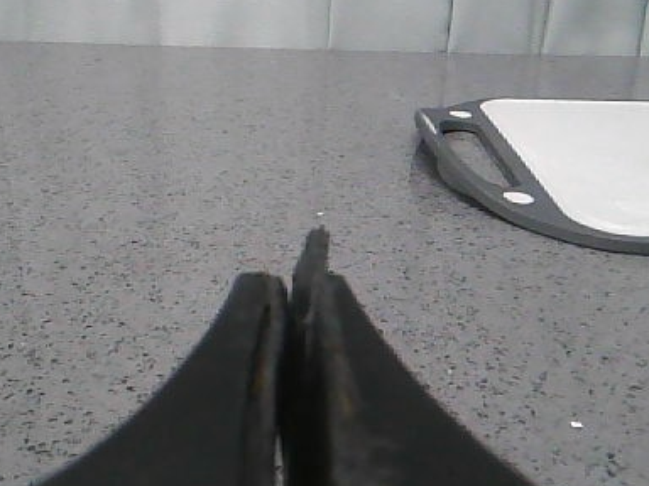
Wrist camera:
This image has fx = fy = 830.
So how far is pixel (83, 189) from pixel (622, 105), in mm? I'd say 397 millimetres.
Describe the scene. A speckled grey surface fills most of the view, with pale tiles or panels along the back. A white board with a dark grey border and handle lies at the right, partly out of frame. Dark gripper fingers reach in from the bottom.
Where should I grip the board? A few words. By its dark grey handle.
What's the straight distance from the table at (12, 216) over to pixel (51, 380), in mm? Looks like 144 millimetres.
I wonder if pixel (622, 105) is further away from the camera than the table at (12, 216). Yes.
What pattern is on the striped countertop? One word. Speckled
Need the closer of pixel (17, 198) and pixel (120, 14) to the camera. The nearer one is pixel (17, 198).
